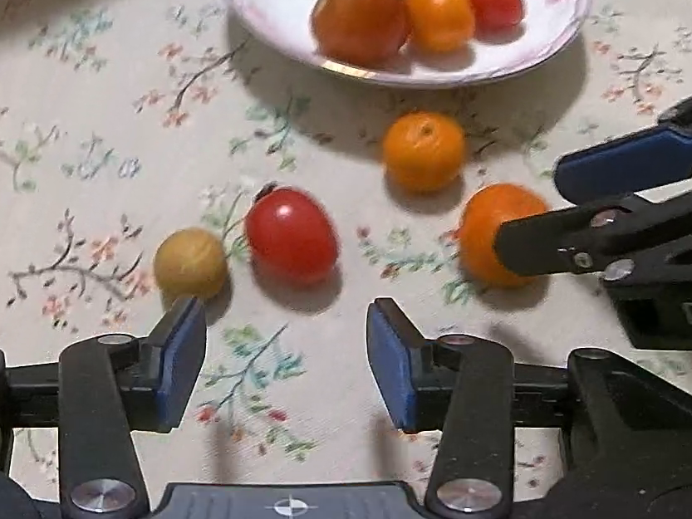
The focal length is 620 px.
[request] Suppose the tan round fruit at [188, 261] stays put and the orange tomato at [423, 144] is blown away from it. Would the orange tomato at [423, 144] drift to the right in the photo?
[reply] Yes.
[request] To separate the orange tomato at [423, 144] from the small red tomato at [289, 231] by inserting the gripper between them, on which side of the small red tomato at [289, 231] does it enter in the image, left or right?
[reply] Right.
